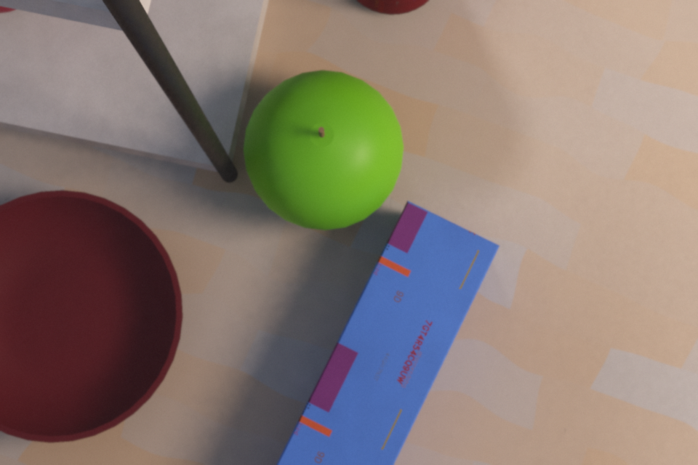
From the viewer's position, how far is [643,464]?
0.53m

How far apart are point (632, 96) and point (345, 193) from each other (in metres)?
0.17

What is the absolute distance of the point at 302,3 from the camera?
56.1 cm

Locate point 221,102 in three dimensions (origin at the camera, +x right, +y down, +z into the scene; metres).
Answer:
(-0.062, -0.063, 0.537)

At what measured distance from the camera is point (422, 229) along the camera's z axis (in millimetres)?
507

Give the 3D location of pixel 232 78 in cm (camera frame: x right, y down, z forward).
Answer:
(-5.7, -7.5, 53.9)

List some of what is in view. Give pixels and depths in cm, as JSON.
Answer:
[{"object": "bowl", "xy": [81, 315], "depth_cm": 53.7}]

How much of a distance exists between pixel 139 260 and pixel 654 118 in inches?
10.42

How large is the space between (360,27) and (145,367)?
200mm

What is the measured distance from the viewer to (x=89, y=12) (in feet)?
1.02

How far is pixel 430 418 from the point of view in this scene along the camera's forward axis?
21.06 inches

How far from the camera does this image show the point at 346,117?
19.10 inches

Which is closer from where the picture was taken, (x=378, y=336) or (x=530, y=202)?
(x=378, y=336)

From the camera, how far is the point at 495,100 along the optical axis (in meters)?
0.55

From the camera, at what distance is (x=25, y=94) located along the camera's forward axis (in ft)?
1.76

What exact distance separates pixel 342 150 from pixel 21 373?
193 millimetres

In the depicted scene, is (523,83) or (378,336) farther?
(523,83)
